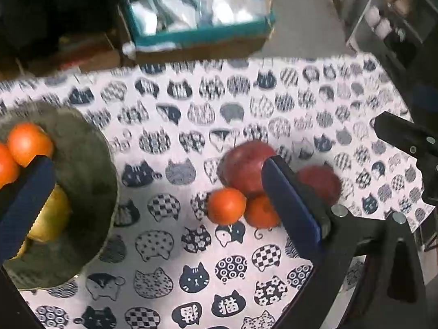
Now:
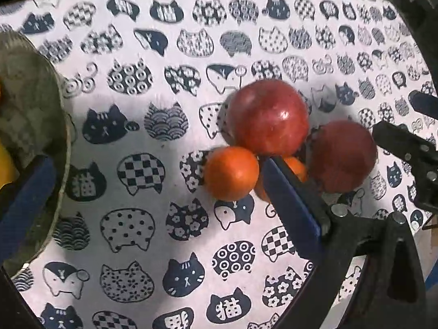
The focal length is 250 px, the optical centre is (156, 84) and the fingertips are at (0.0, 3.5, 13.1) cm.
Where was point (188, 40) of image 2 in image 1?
[195, 112]
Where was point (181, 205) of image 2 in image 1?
[192, 229]
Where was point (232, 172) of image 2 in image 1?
[226, 205]
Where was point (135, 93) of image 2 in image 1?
[158, 152]
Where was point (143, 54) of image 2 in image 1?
[163, 123]
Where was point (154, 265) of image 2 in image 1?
[173, 269]
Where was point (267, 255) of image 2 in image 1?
[256, 266]
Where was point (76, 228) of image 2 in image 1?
[116, 246]
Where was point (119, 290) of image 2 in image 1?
[148, 288]
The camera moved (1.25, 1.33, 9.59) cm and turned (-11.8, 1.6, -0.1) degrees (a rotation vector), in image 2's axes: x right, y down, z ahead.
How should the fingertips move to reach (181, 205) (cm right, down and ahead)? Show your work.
Same point in image 1: (192, 229)
Lens distortion: too large to triangulate
Depth by eye ≈ 18.6 cm
Right of the camera ≈ 2.0 cm
Down from the camera ≈ 9.8 cm
Offset = (right, down, depth) − fingertips = (2.0, 9.8, 18.6) − (0.0, 3.5, 13.1) = (2.0, 6.3, 5.5) cm
If I closed now, would that point be between the fingertips? no
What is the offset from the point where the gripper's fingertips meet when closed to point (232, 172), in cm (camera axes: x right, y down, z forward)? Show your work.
Same point in image 1: (226, 205)
Lens distortion: too large to triangulate
Depth by eye ≈ 17.0 cm
Right of the camera ≈ 5.5 cm
Down from the camera ≈ 6.5 cm
Offset = (right, down, depth) − fingertips = (5.5, 6.5, 17.0) − (0.0, 3.5, 13.1) = (5.5, 3.0, 3.9) cm
If I closed now, would that point be between the fingertips? no
